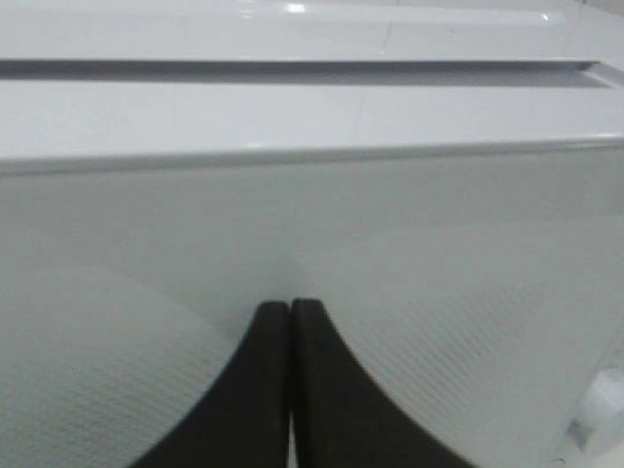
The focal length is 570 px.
> how far away is the surface at (228, 439) from the camera in this shot
approximately 73 mm
> Let me know the depth of the surface at (117, 461).
approximately 134 mm
> which one closer to camera, the surface at (466, 299) or the surface at (155, 266)?
the surface at (155, 266)
> Depth estimate for the surface at (226, 184), please.
approximately 105 mm
> How much distance lies between the surface at (266, 440) and the surface at (19, 189), point to point?
approximately 57 mm
> Calculate the distance from the surface at (228, 439) to the surface at (117, 461).
approximately 75 mm
> I want to know how far the surface at (19, 189) is from the camera.
approximately 92 mm
